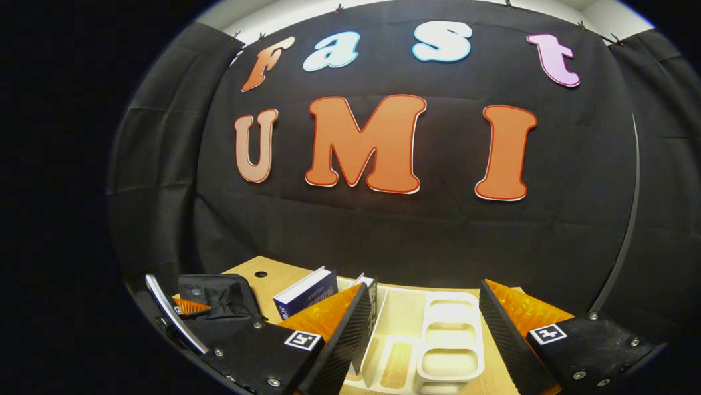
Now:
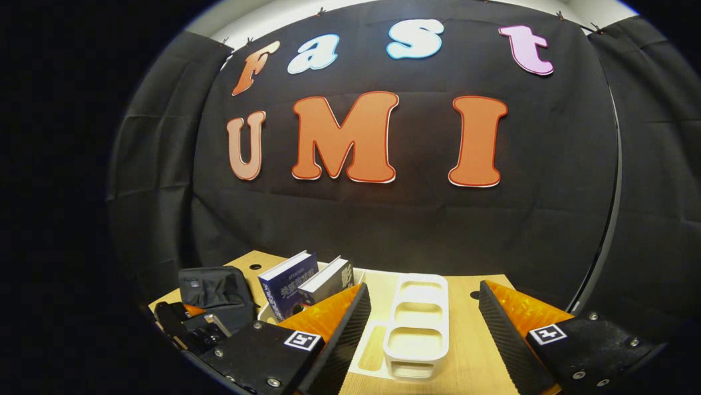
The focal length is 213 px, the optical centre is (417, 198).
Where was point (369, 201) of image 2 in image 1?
[389, 211]
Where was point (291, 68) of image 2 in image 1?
[307, 65]
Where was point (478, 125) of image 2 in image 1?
[507, 136]
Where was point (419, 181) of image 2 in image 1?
[444, 193]
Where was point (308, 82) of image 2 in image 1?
[326, 80]
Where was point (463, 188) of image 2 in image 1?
[489, 201]
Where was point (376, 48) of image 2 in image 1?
[401, 48]
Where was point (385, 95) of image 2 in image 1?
[411, 99]
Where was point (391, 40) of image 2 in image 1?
[417, 41]
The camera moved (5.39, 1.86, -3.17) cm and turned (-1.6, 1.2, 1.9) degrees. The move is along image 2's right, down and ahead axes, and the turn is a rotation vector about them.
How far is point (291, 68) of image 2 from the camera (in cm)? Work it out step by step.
Same point in image 1: (307, 65)
Lens distortion: too large to triangulate
Estimated depth ≈ 54.9 cm
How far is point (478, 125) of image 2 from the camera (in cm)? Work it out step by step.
Same point in image 1: (507, 136)
Lens distortion: too large to triangulate
Estimated depth ≈ 53.4 cm
